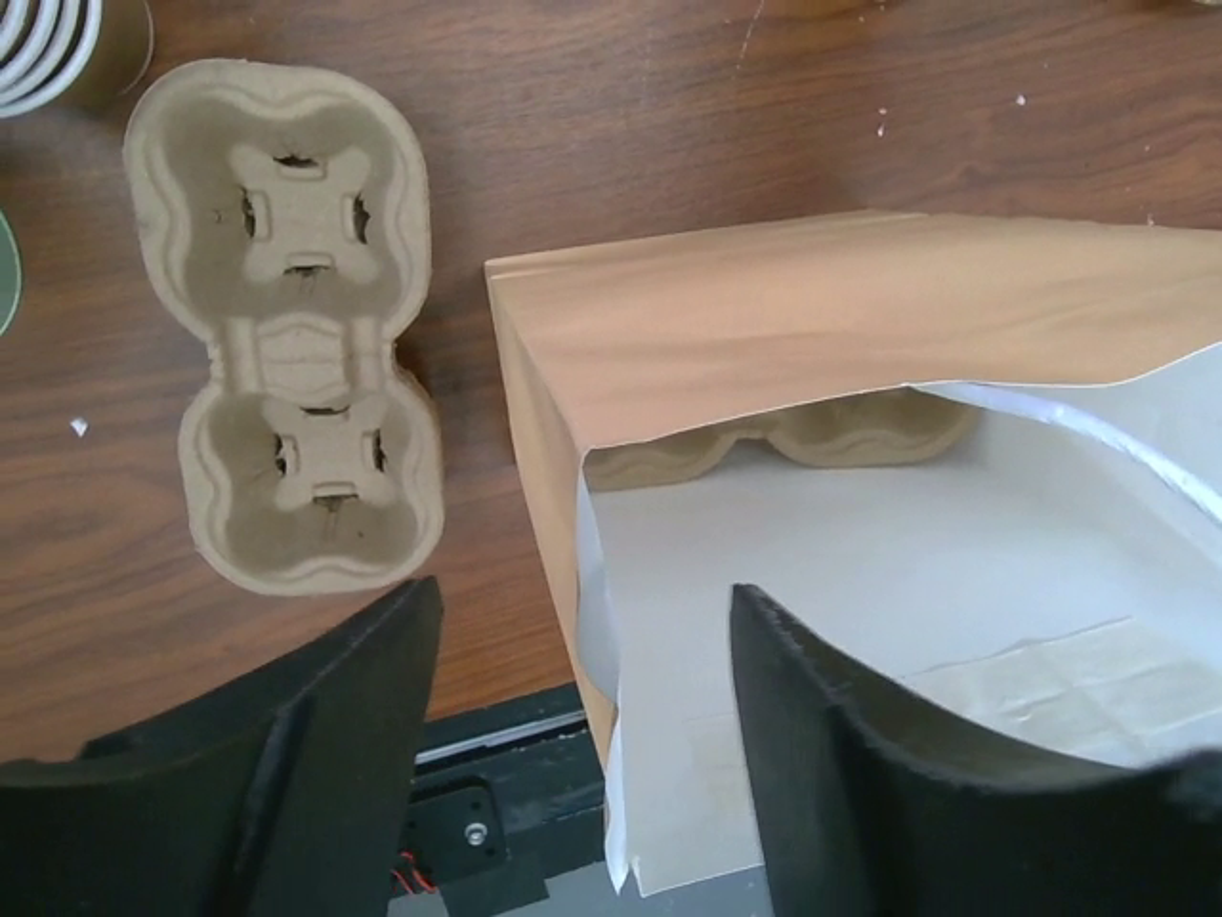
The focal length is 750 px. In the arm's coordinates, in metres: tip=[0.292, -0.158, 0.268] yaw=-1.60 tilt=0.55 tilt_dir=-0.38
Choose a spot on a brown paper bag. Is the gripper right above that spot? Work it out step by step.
Brown paper bag: at (986, 549)
Going straight down, the gripper lands at: (582, 587)
Gap right in the picture ≈ 0.177 m
Gap up in the picture ≈ -0.052 m (measured parallel to the ground, though from here the point appears above the landing spot)
Picture right, in the arm's axes = (cos(yaw), sin(yaw)) = (cos(-1.60), sin(-1.60)) = (-0.029, -1.000)
Picture up, in the arm's axes = (-sin(yaw), cos(yaw)) = (1.000, -0.029)
Move = gap right · picture right + gap up · picture up = 0.177 · (-0.029, -1.000) + (-0.052) · (1.000, -0.029) = (-0.057, -0.175) m
Goal = tip + move = (0.292, -0.158) + (-0.057, -0.175) = (0.235, -0.333) m
Length of the move = √((-0.057)² + (-0.175)²) = 0.184 m
Lined up (within 0.02 m)? 0.184 ≥ 0.02, so no
